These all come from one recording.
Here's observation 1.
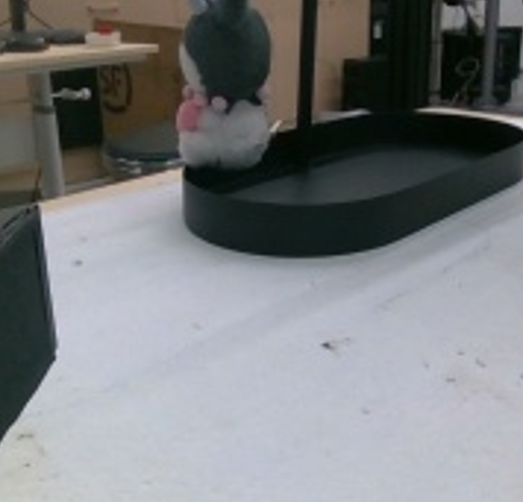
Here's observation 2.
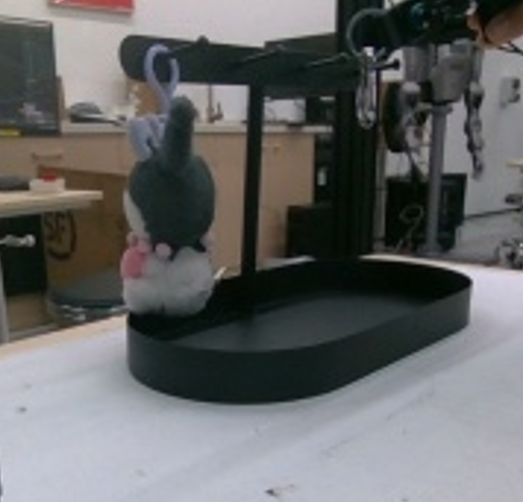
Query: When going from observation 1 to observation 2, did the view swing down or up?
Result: up
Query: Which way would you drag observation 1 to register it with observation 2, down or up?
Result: down
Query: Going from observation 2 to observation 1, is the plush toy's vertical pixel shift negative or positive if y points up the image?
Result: positive
